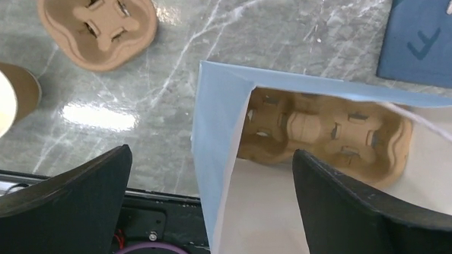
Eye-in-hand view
Gripper needs to go left or right to reach the paper bag seen at 251,214?
Answer: Right
How far does the hand need to go straight ahead to be even with the paper bag seen at 251,214?
Answer: ~1.1 centimetres
